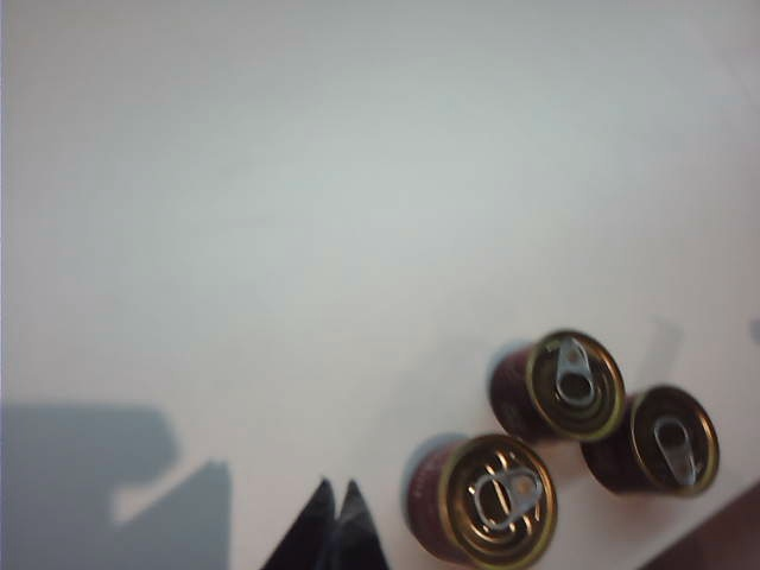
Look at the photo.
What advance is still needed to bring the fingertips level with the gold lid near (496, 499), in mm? Only counting the approach direction, the gold lid near (496, 499) is forward of the fingertip plane by 87 mm.
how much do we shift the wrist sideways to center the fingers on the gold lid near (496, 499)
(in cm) The left/right displacement of the gold lid near (496, 499) relative to the tool tip is 5.2 cm to the right.
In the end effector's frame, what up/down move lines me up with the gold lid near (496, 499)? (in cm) The TCP, moving up or down in gripper coordinates to center on the gold lid near (496, 499), needs to go 10.4 cm down.
